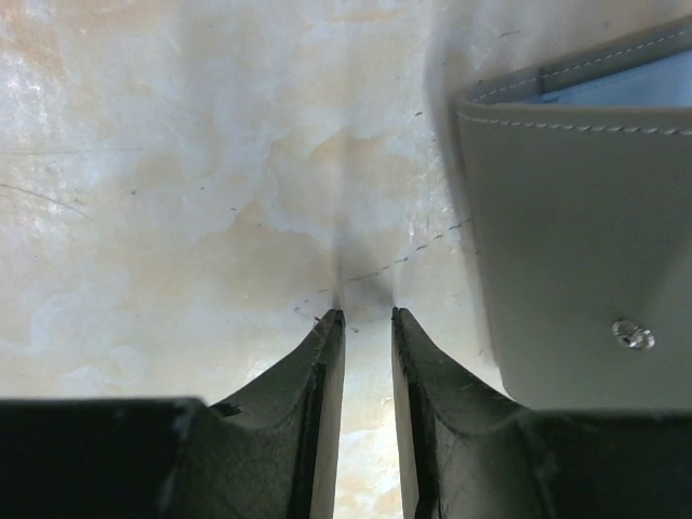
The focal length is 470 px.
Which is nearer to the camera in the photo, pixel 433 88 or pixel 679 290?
pixel 679 290

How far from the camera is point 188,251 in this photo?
0.134m

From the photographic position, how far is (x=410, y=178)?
13.3cm

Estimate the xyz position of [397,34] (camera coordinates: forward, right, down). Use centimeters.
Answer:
(11.5, 1.3, -5.6)

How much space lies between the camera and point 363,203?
0.135 meters

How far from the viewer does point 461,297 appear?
0.155 m

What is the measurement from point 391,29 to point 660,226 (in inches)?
2.98

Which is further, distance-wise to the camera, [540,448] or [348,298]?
[348,298]

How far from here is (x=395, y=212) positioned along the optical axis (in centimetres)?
13.7

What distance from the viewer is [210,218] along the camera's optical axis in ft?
0.428

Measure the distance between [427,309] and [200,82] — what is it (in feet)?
0.313

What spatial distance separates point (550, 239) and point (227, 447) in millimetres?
95

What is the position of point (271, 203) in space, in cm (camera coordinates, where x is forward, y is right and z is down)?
(13.1, -2.0, -1.5)

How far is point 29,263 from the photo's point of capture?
5.09 inches

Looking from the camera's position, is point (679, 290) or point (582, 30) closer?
point (679, 290)

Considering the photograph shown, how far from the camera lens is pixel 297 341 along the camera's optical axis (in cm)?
15.4

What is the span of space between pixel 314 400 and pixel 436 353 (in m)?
0.030

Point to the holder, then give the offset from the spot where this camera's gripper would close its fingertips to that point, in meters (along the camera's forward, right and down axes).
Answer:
[636, 238], offset (-0.055, 0.054, -0.024)
